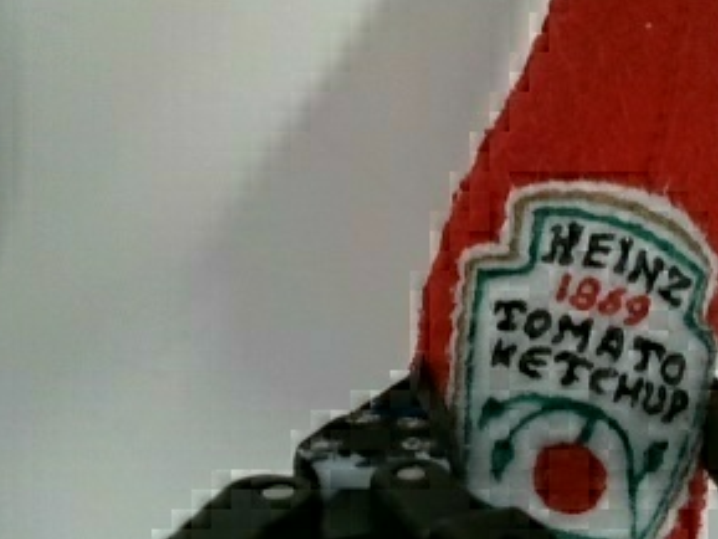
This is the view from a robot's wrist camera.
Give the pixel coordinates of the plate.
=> The camera can't see the plate from here.
